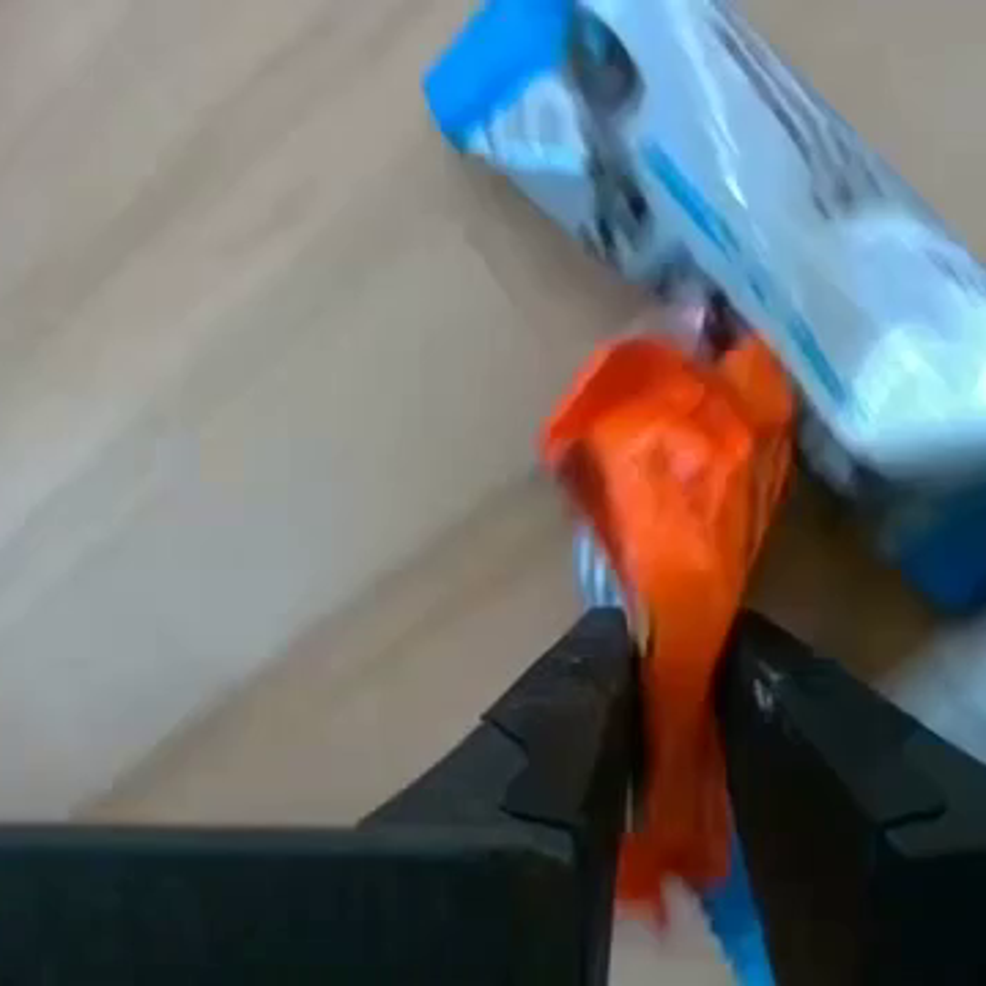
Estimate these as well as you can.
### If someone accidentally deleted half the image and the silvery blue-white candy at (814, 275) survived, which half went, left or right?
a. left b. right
a. left

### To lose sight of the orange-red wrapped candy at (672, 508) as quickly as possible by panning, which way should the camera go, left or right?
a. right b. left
b. left

